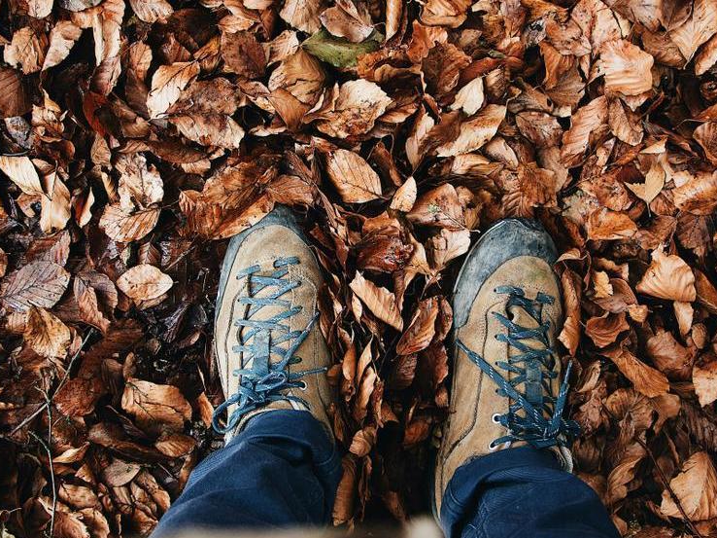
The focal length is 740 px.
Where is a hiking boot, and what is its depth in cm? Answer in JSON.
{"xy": [505, 353], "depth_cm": 71.3}
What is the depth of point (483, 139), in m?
0.673
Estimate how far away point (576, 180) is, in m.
0.701
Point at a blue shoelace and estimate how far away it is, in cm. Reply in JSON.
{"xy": [265, 346], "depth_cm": 69.3}
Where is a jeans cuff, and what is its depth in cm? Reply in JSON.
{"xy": [478, 476], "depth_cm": 61.7}
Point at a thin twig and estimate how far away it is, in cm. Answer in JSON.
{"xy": [22, 423], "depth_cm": 66.9}
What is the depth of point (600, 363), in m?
0.692
